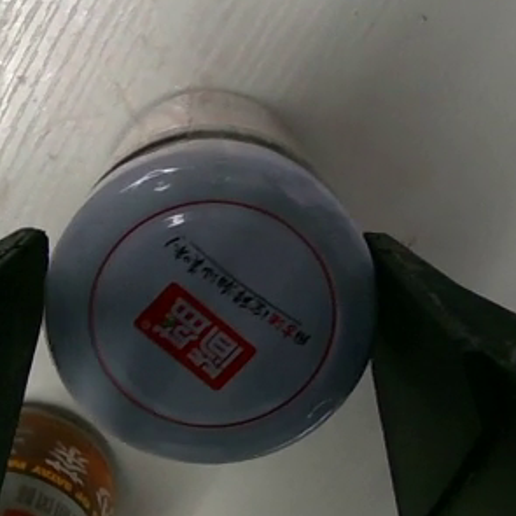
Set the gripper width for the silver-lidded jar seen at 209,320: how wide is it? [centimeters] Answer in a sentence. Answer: Side to side, the width of the silver-lidded jar seen at 209,320 is about 6.0 centimeters.
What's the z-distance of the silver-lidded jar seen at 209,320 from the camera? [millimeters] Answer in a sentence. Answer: Seen from the camera, the silver-lidded jar seen at 209,320 lies at a depth of 122 millimeters.
